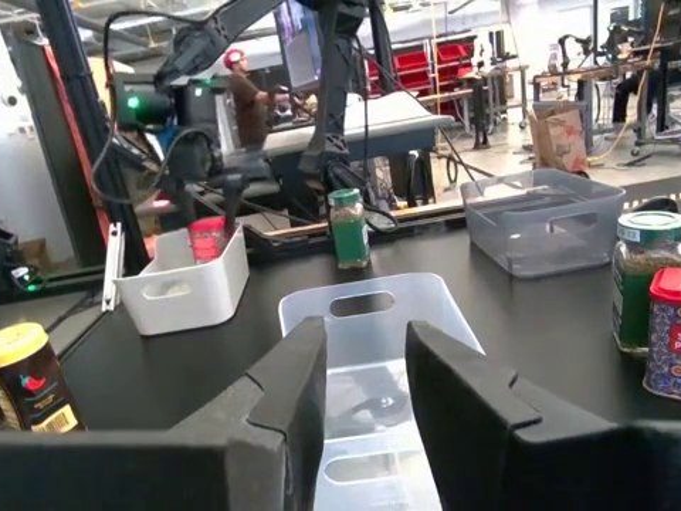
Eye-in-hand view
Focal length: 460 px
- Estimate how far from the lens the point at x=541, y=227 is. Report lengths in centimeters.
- around 52.1 centimeters
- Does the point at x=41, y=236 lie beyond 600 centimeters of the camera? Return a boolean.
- false
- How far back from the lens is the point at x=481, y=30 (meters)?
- around 3.759 meters
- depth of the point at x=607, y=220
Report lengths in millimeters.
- around 519 millimeters
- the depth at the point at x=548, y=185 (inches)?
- around 27.1 inches
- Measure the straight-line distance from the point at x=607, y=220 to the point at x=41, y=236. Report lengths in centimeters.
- around 391.1 centimeters
